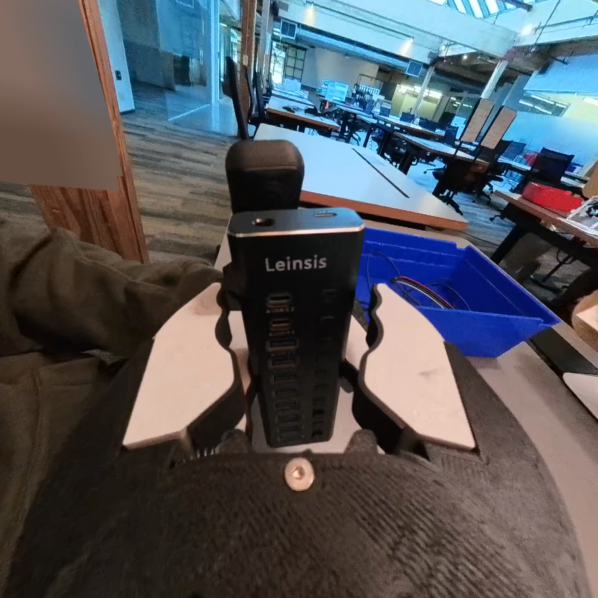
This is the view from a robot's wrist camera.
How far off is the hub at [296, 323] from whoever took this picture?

Depth: 114 millimetres.

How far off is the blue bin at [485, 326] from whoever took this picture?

Depth: 341 millimetres.

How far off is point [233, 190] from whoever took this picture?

Depth: 147 millimetres.

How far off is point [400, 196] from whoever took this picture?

Depth: 917 millimetres.

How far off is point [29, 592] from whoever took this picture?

Depth: 40 millimetres.

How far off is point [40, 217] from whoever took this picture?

Depth: 1608 millimetres.

